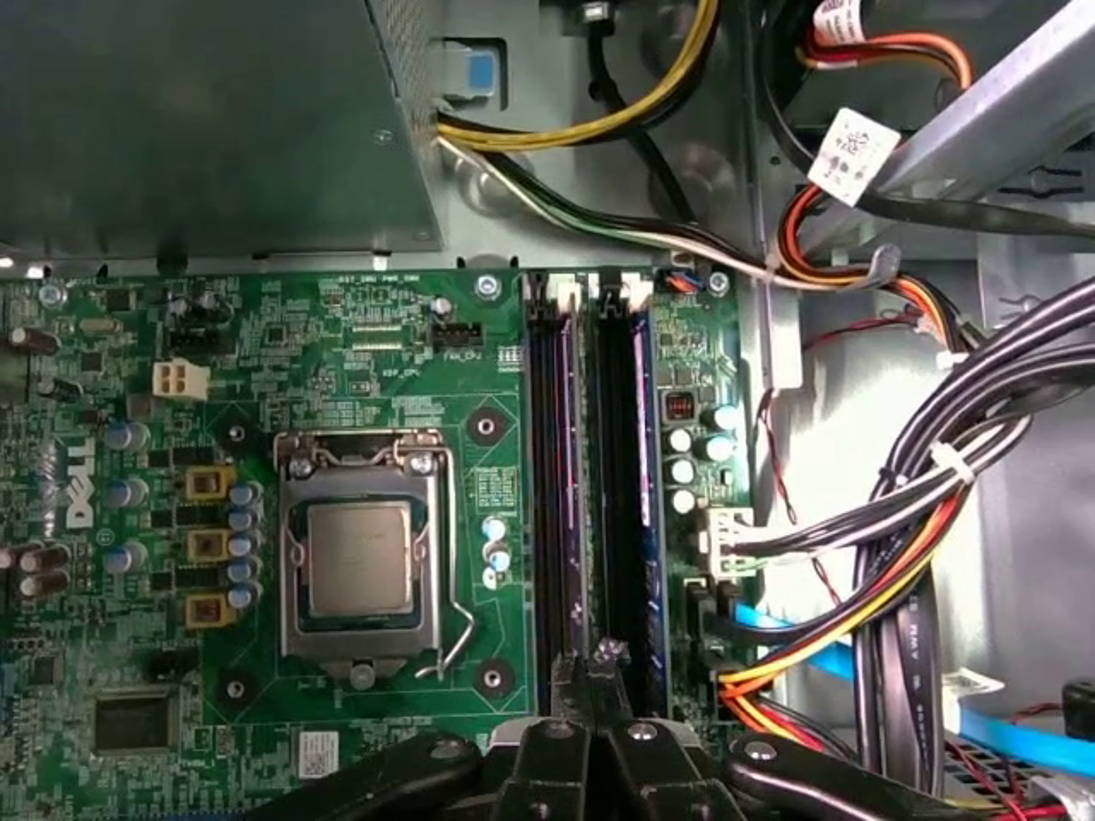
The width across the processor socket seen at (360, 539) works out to 3.0 cm.
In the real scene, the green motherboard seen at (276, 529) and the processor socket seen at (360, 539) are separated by 2.6 cm, point to point.
